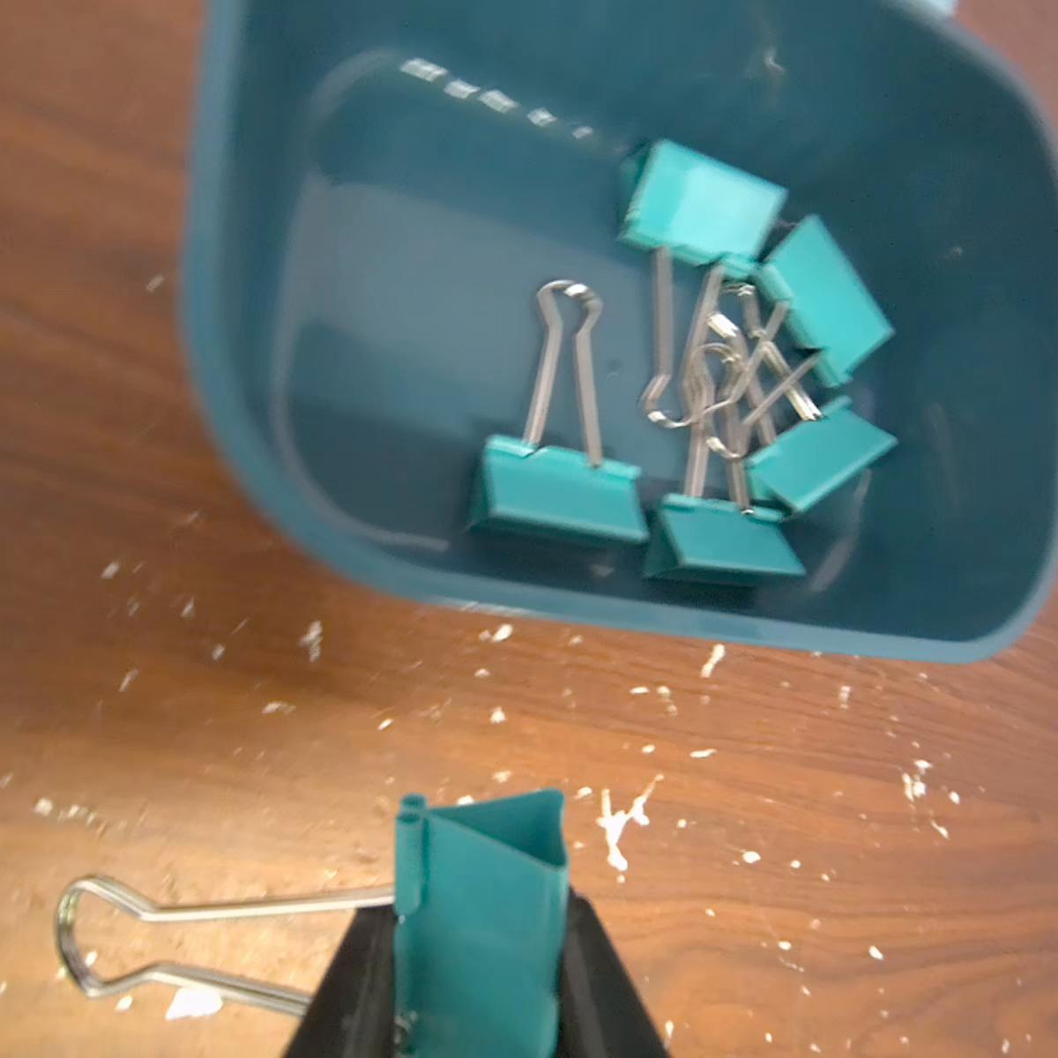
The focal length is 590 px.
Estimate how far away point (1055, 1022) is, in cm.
29.2
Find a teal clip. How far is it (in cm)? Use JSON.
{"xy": [480, 857], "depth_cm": 8.3}
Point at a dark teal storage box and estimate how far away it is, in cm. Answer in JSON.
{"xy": [415, 137], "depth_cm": 17.7}
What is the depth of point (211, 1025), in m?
0.160
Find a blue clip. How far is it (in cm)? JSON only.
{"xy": [809, 277], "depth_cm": 21.3}
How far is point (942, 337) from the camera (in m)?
0.219
